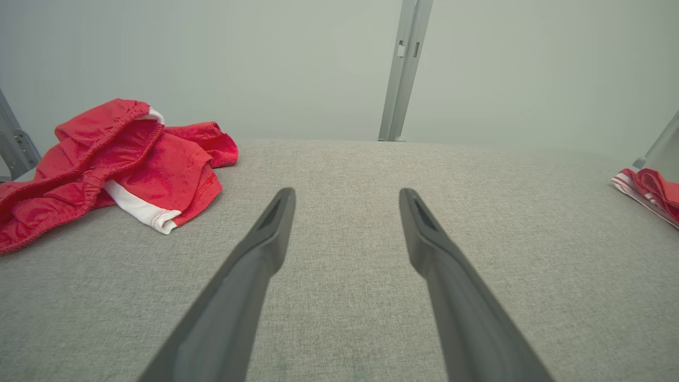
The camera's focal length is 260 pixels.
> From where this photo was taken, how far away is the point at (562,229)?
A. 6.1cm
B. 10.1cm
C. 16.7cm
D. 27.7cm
D
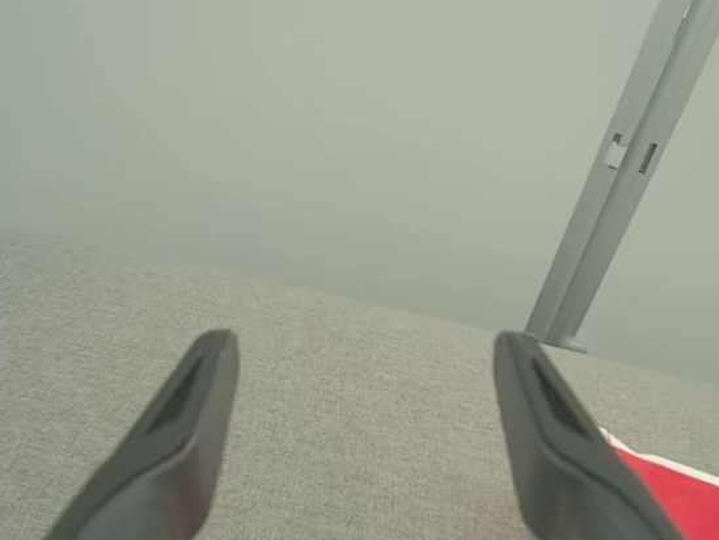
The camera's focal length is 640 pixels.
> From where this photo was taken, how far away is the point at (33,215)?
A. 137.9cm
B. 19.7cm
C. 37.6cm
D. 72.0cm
D
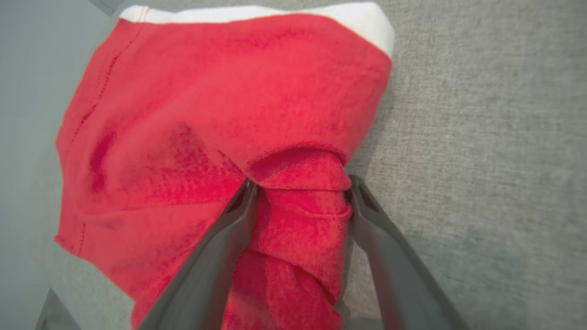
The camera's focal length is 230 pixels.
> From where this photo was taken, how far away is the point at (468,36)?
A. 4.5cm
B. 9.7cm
B
